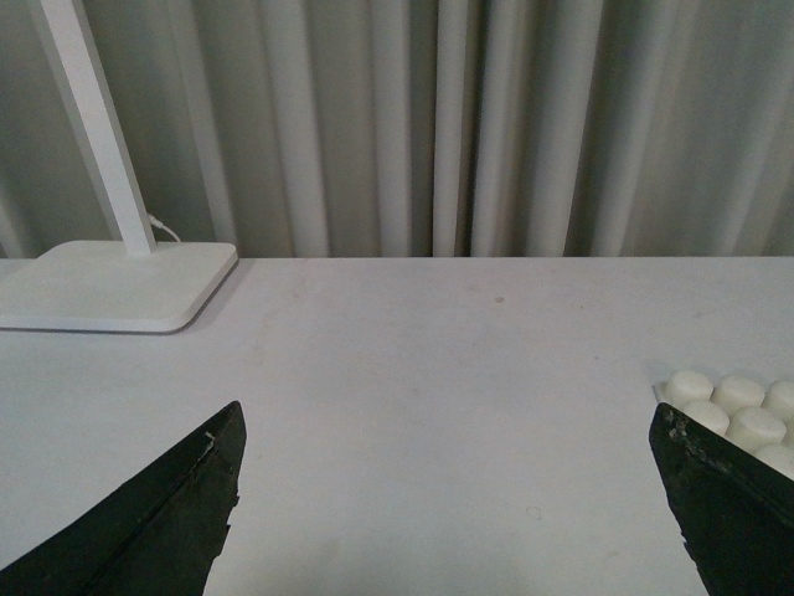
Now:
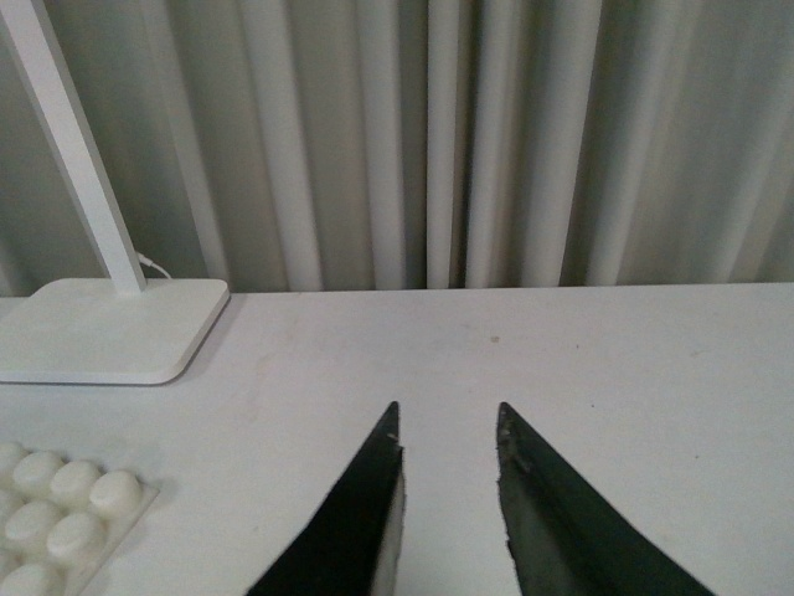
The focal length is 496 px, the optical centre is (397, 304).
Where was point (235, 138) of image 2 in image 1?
[247, 103]
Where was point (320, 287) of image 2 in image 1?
[327, 256]
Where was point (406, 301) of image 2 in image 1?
[411, 266]
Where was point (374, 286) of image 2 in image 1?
[379, 257]
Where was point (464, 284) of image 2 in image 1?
[469, 257]
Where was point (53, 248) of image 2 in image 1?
[65, 213]
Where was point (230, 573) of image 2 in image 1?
hidden
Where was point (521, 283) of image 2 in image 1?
[526, 255]
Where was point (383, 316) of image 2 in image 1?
[389, 279]
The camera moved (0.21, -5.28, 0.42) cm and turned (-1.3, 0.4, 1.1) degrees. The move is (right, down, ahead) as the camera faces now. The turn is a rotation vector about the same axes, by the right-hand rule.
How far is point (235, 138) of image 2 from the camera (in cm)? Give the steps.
Same point in image 1: (247, 103)
Lens distortion: small
Without the rotation = (247, 103) rotated by (1.3, -0.4, -1.1) degrees = (238, 92)
Shift in y = 92 − 138 = -46 px
Pixels from centre = 92 − 304 = -212 px
Depth = (focal length × move down − pixels from centre × move ahead) / shift = (496 × (-5.28) − (-212) × 0.42) / (-46) = (-2618.88 − (-89.04)) / (-46) = -2529.84 / (-46) = 55.0 cm
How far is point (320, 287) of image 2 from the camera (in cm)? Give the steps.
Same point in image 1: (327, 256)
Lens distortion: small
Without the rotation = (327, 256) rotated by (1.3, -0.4, -1.1) degrees = (322, 246)
Shift in y = 246 − 287 = -41 px
Pixels from centre = 246 − 304 = -58 px
Depth = (focal length × move down − pixels from centre × move ahead) / shift = (496 × (-5.28) − (-58) × 0.42) / (-41) = (-2618.88 − (-24.36)) / (-41) = -2594.52 / (-41) = 63.3 cm
